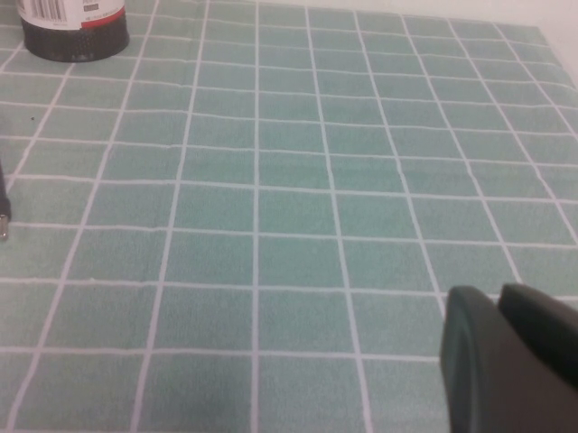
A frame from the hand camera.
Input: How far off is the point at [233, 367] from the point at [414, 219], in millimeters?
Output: The segment joining the point at [414, 219] and the point at [233, 367] has a length of 151 mm.
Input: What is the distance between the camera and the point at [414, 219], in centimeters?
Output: The point at [414, 219] sits 33.8 cm from the camera.
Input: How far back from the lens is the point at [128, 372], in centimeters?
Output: From the viewpoint of this photo, the point at [128, 372] is 24.6 cm away.
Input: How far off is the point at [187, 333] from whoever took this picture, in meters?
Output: The distance from the camera to the point at [187, 333] is 0.263 m.
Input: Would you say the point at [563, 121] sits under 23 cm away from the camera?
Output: no
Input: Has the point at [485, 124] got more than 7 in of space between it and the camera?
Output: yes
